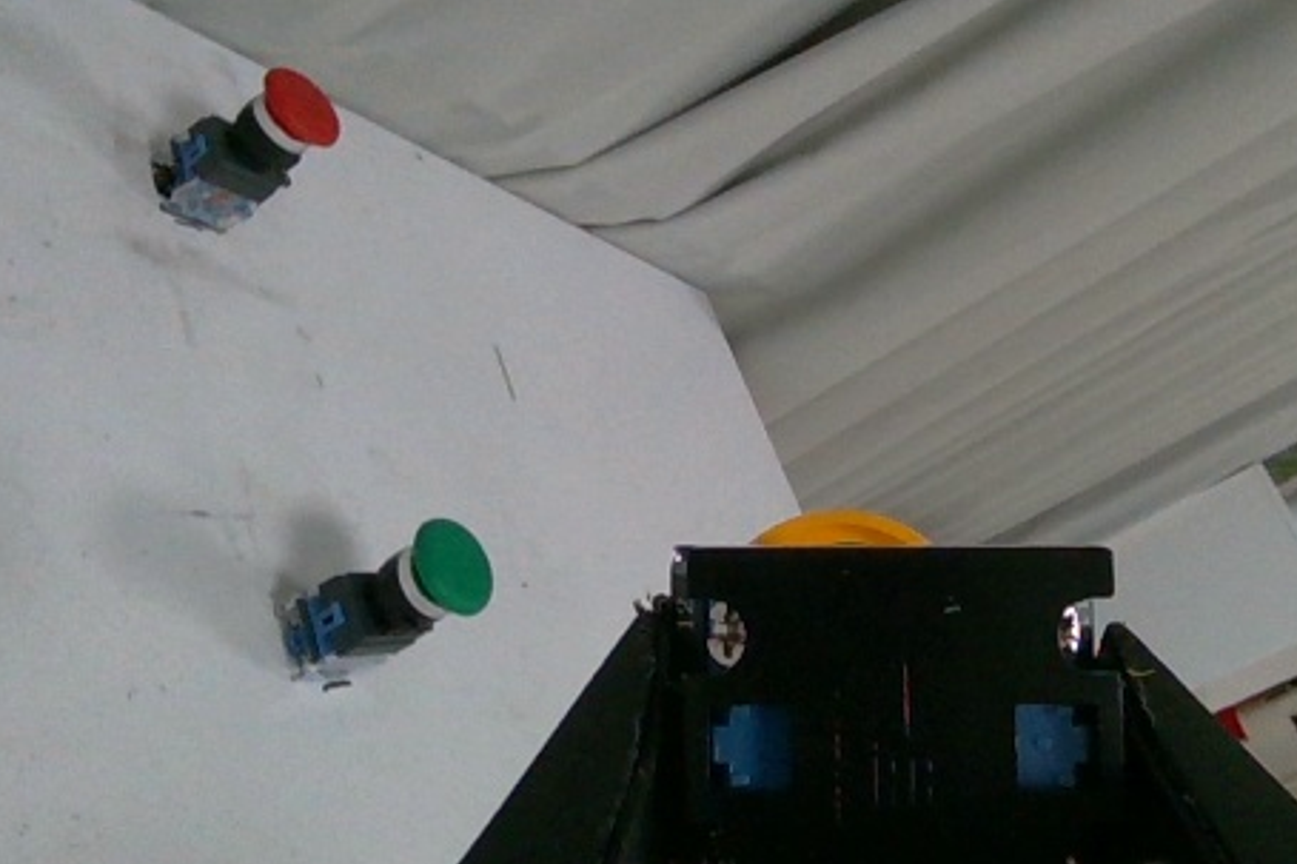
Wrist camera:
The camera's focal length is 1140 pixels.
Prompt: If the robot must leave behind whichever item appears nearer the top of the photo, which of the red-capped button located at (297, 104) or the green button located at (451, 563) does it take?
Response: The green button.

Prompt: If this photo were rotated 180 degrees, which would then sit nearer the top edge, the red-capped button located at (297, 104) or the green button located at (451, 563)?
Response: The green button.

